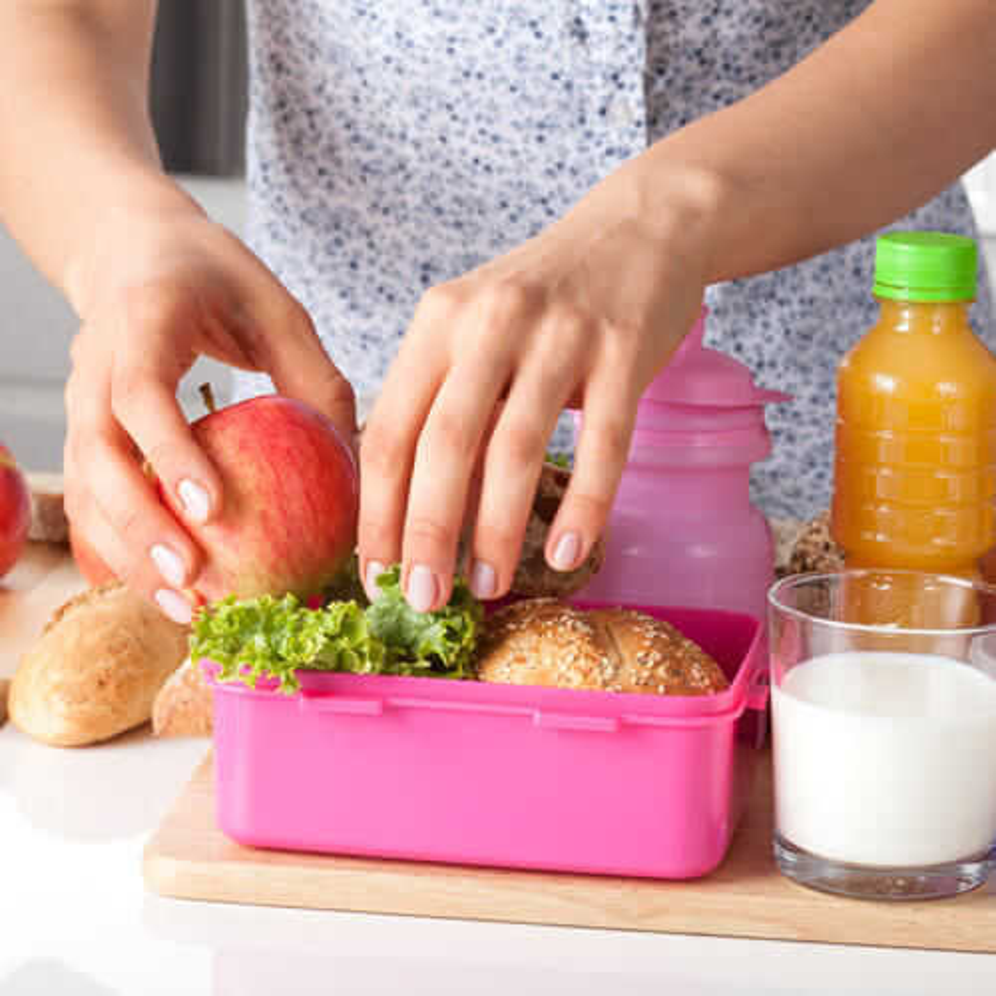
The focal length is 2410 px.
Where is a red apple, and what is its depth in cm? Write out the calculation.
Location: (273, 500)
Edge pixels: (267, 592), (279, 395)
Span in the image = √((279 - 267)² + (592 - 395)²) = 197 px
Physical span ≈ 7.1 cm
Distance = focal length · physical span / span in the image = 2410 · 7.1 / 197 = 86.9 cm
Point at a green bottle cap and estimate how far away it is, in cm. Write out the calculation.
Location: (925, 265)
Edge pixels: (875, 263), (975, 269)
Span in the image = √((975 - 875)² + (269 - 263)²) = 100 px
Physical span ≈ 3.6 cm
Distance = focal length · physical span / span in the image = 2410 · 3.6 / 100 = 86.8 cm
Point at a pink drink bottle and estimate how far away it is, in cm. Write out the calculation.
Location: (692, 491)
Edge pixels: (676, 602), (704, 307)
Span in the image = √((704 - 676)² + (602 - 307)²) = 296 px
Physical span ≈ 11.3 cm
Distance = focal length · physical span / span in the image = 2410 · 11.3 / 296 = 92.0 cm
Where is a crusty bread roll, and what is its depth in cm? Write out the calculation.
Location: (592, 652)
Edge pixels: (483, 636), (720, 668)
Span in the image = √((720 - 483)² + (668 - 636)²) = 239 px
Physical span ≈ 8.2 cm
Distance = focal length · physical span / span in the image = 2410 · 8.2 / 239 = 82.7 cm
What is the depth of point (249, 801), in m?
0.829
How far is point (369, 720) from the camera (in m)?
0.814
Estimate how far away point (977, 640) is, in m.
0.799
